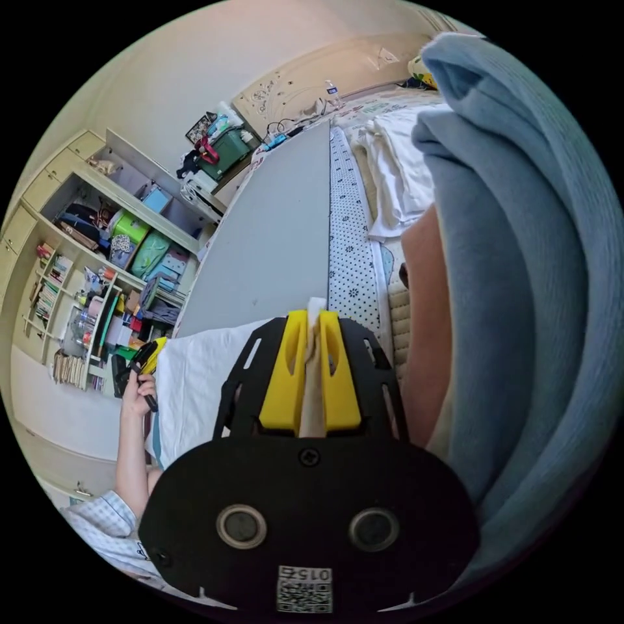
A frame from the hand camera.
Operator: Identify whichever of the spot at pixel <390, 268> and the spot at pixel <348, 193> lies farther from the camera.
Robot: the spot at pixel <348, 193>
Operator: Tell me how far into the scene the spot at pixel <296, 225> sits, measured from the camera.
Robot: 38.6 cm
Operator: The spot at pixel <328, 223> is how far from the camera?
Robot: 32.8 cm
